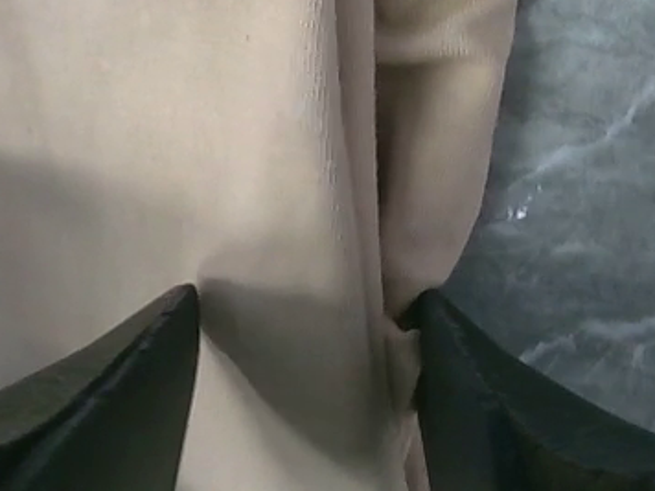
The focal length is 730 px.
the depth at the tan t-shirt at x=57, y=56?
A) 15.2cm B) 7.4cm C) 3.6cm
A
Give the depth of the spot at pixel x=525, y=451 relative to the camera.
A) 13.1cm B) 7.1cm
B
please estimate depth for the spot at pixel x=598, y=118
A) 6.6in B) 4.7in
B
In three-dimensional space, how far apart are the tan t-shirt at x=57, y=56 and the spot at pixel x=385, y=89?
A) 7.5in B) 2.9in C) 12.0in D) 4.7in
B
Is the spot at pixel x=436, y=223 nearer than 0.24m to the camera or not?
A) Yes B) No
A
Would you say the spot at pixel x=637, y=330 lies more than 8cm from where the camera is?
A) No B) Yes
B
